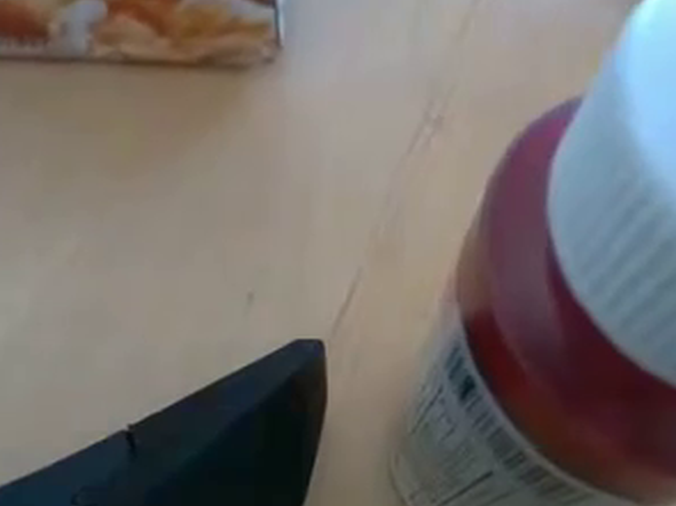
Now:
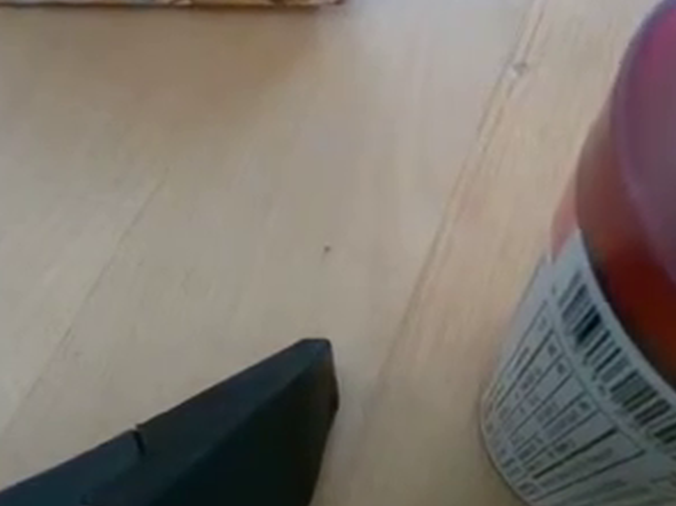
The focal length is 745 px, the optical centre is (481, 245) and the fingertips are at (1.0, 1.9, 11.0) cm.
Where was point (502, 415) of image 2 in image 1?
[406, 452]
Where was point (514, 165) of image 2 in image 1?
[427, 216]
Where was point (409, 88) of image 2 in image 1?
[331, 141]
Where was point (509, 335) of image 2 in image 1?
[414, 380]
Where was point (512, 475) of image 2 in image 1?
[417, 505]
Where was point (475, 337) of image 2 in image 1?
[389, 372]
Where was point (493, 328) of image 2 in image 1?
[405, 366]
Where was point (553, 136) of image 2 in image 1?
[463, 191]
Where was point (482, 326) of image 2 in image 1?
[396, 362]
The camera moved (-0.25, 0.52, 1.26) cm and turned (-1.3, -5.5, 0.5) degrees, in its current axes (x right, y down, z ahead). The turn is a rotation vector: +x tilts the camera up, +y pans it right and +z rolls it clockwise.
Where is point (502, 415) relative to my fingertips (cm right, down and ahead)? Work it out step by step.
Match in image 1: (406, 452)
Lens distortion: small
Without the rotation = (406, 452) rotated by (1.3, 5.5, -0.5) degrees = (480, 433)
Disparity in x = 480 − 502 = -22 px
Pixels from centre = 480 − 481 = -1 px
Depth = (focal length × move right − pixels from centre × move ahead) ÷ disparity = (745 × (-0.25) − (-1) × 1.26) ÷ (-22) = (-186.25 − (-1.26)) ÷ (-22) = -184.99 ÷ (-22) = 8.4 cm
Right of the camera = (x − centre x) × depth ÷ focal length = (502 − 481) × 8.4 ÷ 745 = 0.2 cm
Down from the camera = (y − centre y) × depth ÷ focal length = (415 − 245) × 8.4 ÷ 745 = 1.9 cm
From the fingertips = (right, down, depth) − fingertips = (0.2, 1.9, 8.4) − (1.0, 1.9, 11.0) = (-0.8, 0.0, -2.6) cm
Between the fingers? yes
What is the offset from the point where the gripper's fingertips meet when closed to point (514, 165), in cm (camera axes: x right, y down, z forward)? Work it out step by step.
Match in image 1: (427, 216)
Lens distortion: small
Without the rotation = (427, 216) rotated by (1.3, 5.5, -0.5) degrees = (498, 199)
Disparity in y = 199 − 165 = 34 px
Pixels from centre = 199 − 245 = -46 px
Depth = (focal length × move down − pixels from centre × move ahead) ÷ disparity = (745 × 0.52 − (-46) × 1.26) ÷ 34 = (387.4 − (-57.96)) ÷ 34 = 445.36 ÷ 34 = 13.1 cm
Right of the camera = (x − centre x) × depth ÷ focal length = (514 − 481) × 13.1 ÷ 745 = 0.6 cm
Down from the camera = (y − centre y) × depth ÷ focal length = (165 − 245) × 13.1 ÷ 745 = -1.4 cm
From the fingertips = (right, down, depth) − fingertips = (0.6, -1.4, 13.1) − (1.0, 1.9, 11.0) = (-0.4, -3.3, 2.1) cm
Between the fingers? no
